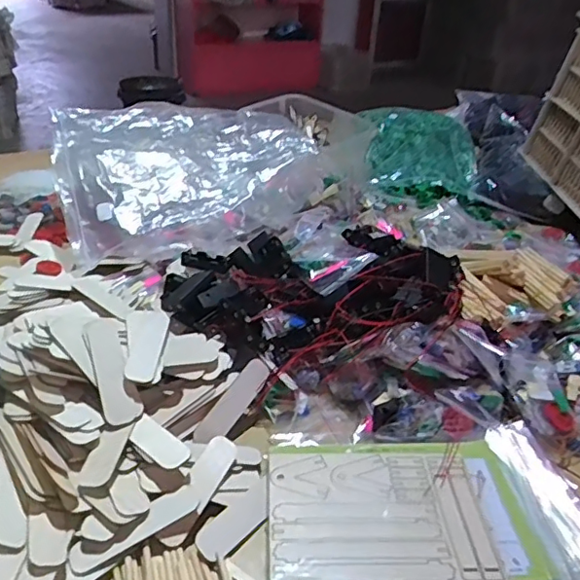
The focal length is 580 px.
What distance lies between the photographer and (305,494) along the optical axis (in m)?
0.494

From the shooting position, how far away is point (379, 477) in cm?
51.4

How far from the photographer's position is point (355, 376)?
0.601 m

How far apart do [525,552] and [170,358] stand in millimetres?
352

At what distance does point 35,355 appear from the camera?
54.5 centimetres

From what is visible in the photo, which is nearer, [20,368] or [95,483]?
[95,483]

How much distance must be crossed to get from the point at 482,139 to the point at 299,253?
0.745 meters

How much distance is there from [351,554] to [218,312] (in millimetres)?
268

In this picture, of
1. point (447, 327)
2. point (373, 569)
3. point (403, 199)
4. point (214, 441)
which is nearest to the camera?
point (373, 569)

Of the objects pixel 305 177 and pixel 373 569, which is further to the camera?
pixel 305 177

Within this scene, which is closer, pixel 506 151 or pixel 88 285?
pixel 88 285

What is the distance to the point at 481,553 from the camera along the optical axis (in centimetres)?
45.4

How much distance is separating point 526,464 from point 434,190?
645 mm

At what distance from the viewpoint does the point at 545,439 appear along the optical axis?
56.2 centimetres

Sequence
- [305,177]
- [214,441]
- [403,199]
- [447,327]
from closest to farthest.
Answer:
[214,441], [447,327], [305,177], [403,199]

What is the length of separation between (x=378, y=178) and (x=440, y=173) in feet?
0.379

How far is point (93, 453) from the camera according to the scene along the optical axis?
494 mm

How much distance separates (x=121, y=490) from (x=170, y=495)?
0.132 feet

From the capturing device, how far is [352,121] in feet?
3.669

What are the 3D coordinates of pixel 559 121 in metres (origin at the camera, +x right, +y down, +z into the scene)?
(0.488, -0.306, 1.054)

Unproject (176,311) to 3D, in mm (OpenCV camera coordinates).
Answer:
(-119, 23, 611)

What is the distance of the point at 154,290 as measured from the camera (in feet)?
2.370

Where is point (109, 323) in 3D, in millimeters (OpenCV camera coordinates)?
(-176, 33, 566)
